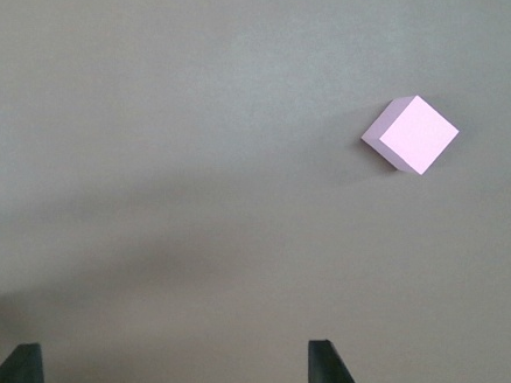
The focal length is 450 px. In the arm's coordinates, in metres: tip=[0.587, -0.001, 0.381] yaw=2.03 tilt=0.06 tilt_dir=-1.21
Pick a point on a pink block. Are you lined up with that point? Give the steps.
Pink block: at (410, 133)
Where the gripper would land: (215, 196)
Gap right in the image ≈ 0.206 m
Gap up in the image ≈ 0.074 m
Image right, in the arm's axes = (cos(yaw), sin(yaw)) = (cos(2.03), sin(2.03)) = (-0.443, 0.896)
Image up, in the arm's axes = (-sin(yaw), cos(yaw)) = (-0.896, -0.443)
Move = gap right * image right + gap up * image up = 0.206 * (-0.443, 0.896) + 0.074 * (-0.896, -0.443) = (-0.158, 0.152) m
Target = tip + move = (0.587, -0.001) + (-0.158, 0.152) = (0.429, 0.151) m
Distance to move = sqrt((-0.158)^2 + 0.152^2) = 0.219 m
Lined up (within 0.02 m)? 0.219 >= 0.02, so no
